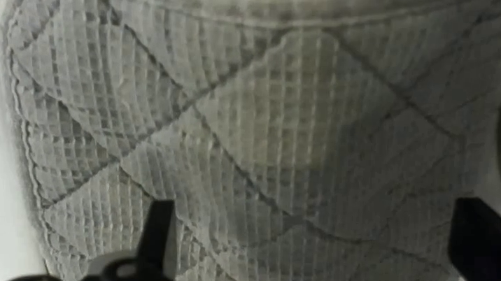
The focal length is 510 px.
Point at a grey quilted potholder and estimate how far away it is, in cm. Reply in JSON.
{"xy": [277, 102], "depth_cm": 12.5}
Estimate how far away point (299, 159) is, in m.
0.14
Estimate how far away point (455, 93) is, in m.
0.15
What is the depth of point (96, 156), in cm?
16.8
